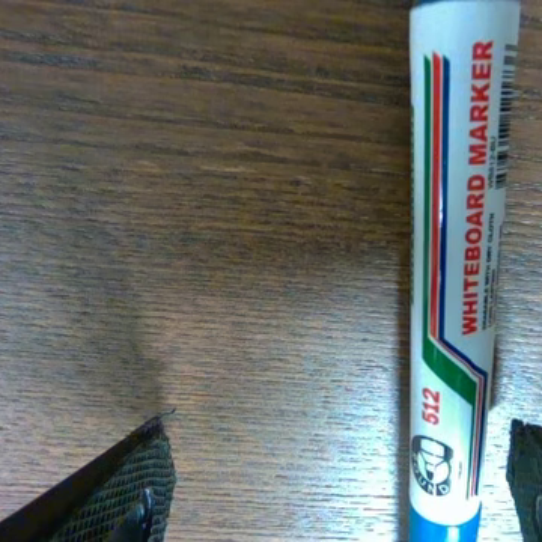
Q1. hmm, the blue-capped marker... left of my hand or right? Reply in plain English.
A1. Easy: right.

